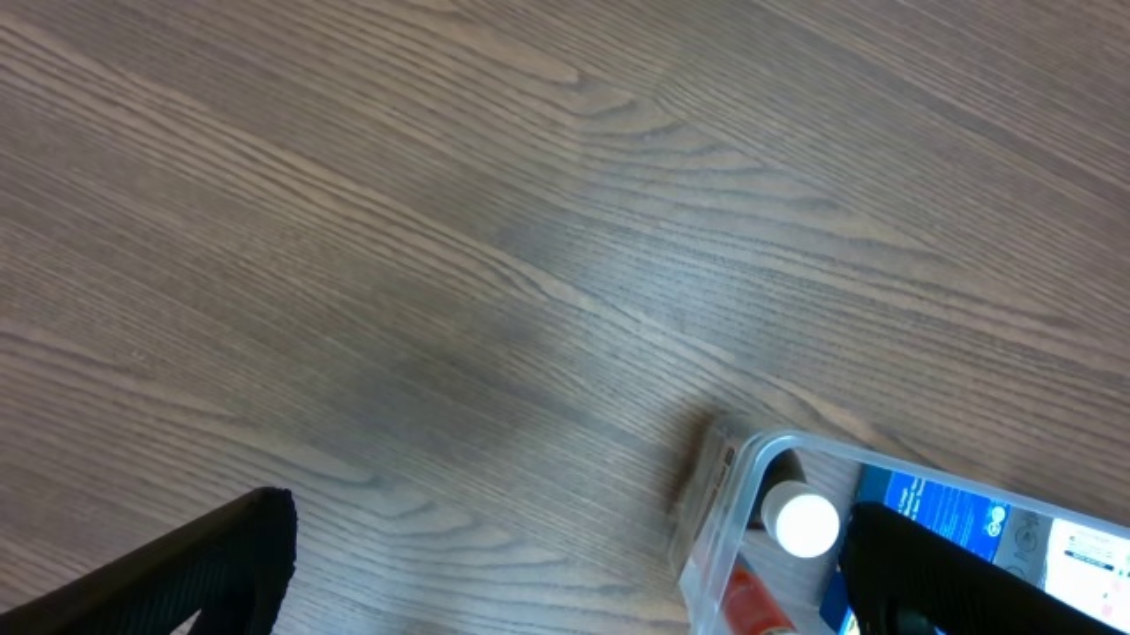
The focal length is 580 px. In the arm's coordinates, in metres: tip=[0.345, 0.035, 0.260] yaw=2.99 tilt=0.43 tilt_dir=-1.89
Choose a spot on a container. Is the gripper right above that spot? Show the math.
Container: at (700, 545)
Spot straight below the gripper: (532, 360)
Offset right in the picture ~ 0.088 m
Offset up in the picture ~ -0.091 m
Picture right, in the arm's axes = (cos(yaw), sin(yaw)) = (cos(2.99), sin(2.99)) = (-0.989, 0.151)
Picture up, in the arm's axes = (-sin(yaw), cos(yaw)) = (-0.151, -0.989)
Move = offset right * picture right + offset up * picture up = 0.088 * (-0.989, 0.151) + (-0.091) * (-0.151, -0.989) = (-0.073, 0.103) m
New position = tip + move = (0.345, 0.035) + (-0.073, 0.103) = (0.272, 0.138) m
Distance to move = sqrt((-0.073)**2 + 0.103**2) = 0.126 m
Lined up (within 0.02 m)? 0.126 >= 0.02, so no
